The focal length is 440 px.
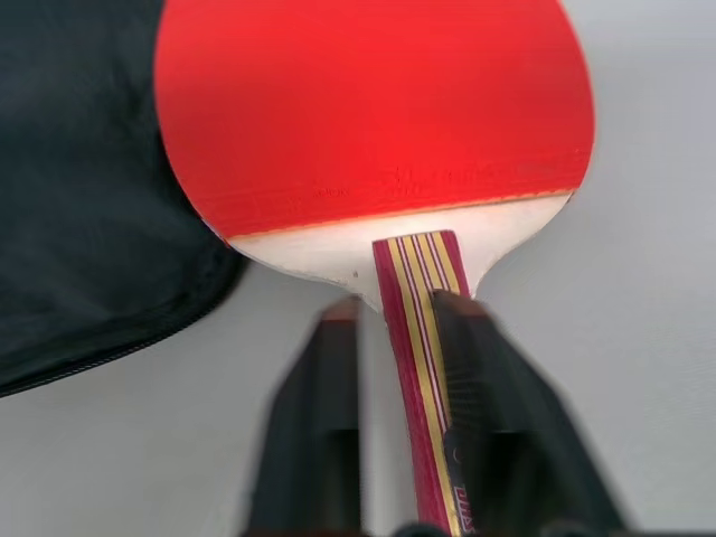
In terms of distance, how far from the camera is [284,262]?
4.74 inches

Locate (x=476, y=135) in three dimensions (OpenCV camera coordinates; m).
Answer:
(0.036, -0.038, 0.129)

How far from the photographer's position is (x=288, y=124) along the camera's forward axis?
124 mm

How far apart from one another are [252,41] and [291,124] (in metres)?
0.026

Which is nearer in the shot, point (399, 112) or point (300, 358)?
point (300, 358)

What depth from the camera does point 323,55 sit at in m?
0.125

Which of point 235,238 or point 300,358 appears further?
point 235,238

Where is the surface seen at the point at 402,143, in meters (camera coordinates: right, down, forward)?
(0.014, -0.035, 0.126)

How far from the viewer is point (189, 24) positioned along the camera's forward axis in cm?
12.5

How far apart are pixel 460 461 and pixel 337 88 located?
100 mm

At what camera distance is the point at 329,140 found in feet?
0.409

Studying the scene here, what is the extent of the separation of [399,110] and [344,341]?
2.98 inches

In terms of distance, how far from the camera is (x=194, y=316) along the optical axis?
0.529 feet

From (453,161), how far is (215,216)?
0.225ft

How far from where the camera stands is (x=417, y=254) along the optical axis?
118 mm

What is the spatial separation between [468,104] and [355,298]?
0.068 meters

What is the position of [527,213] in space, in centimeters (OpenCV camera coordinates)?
(5.0, -1.6, 12.8)

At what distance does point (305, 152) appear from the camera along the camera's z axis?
4.88 inches

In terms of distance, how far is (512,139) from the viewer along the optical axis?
13.0 cm

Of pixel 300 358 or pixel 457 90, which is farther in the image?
pixel 457 90

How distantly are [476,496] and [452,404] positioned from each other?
0.018m
